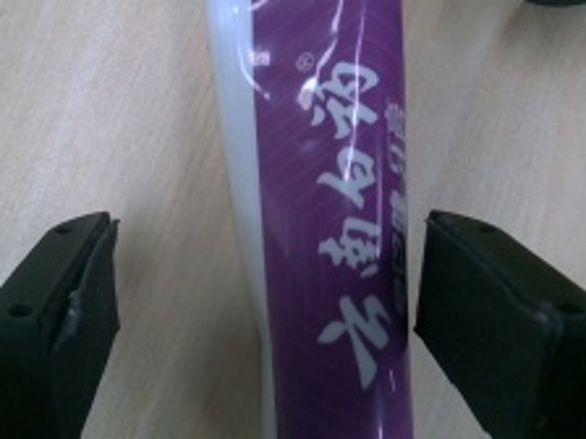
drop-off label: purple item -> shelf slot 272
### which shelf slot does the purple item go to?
It goes to shelf slot 272.

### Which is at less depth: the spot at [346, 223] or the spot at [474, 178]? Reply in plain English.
Looking at the spot at [346, 223] and the spot at [474, 178], the camera sits closer to the spot at [346, 223].

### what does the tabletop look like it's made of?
light wood or wood-look laminate

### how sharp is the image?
a bit soft and low-res

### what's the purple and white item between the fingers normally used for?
It looks like toothpaste, used for brushing teeth.

